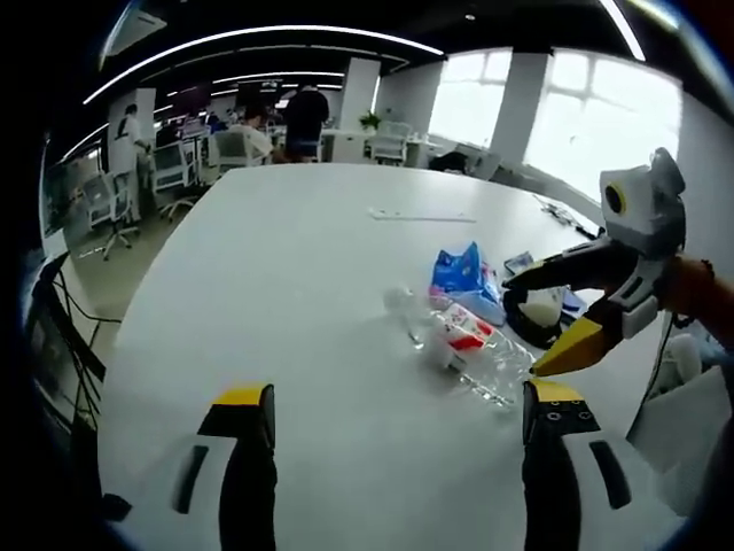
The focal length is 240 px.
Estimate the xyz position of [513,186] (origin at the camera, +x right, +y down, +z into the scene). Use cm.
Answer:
(121.3, -96.5, 207.6)

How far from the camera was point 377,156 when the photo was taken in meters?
2.922

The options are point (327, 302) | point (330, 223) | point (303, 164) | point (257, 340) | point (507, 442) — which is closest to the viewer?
point (507, 442)

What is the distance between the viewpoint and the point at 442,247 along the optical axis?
44.1cm

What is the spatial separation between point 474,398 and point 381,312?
5.56 inches

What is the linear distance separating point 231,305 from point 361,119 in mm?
3713

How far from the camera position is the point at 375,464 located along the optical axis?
0.486ft

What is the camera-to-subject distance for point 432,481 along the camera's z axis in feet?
0.460

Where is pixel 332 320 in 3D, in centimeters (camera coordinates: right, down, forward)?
(-6.5, 4.1, 26.0)

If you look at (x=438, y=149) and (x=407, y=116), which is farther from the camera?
(x=407, y=116)

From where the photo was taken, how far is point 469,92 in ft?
9.257

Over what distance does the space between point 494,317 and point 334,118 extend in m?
5.913

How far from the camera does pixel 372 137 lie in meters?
2.731

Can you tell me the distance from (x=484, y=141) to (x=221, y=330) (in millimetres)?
3694

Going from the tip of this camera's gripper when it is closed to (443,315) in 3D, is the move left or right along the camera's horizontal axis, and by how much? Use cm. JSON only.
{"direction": "right", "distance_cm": 5.0}

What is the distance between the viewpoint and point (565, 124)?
1.705 metres

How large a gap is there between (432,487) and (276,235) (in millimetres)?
412

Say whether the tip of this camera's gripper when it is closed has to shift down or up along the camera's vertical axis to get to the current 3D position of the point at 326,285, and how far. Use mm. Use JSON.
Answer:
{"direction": "up", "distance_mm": 48}

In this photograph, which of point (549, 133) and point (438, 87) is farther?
point (438, 87)

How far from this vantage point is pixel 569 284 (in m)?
0.186

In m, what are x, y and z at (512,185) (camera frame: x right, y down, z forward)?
(1.204, -0.979, 2.082)

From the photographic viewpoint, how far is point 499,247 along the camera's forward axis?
1.632ft

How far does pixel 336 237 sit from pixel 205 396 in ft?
1.055

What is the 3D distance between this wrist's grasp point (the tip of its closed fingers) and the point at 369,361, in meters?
0.107

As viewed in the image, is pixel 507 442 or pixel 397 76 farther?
pixel 397 76

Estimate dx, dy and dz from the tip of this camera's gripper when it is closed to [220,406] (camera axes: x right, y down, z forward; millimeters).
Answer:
(-66, -1, -54)

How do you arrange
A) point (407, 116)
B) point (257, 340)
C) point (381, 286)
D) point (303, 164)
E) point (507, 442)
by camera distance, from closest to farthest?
point (507, 442), point (257, 340), point (381, 286), point (303, 164), point (407, 116)
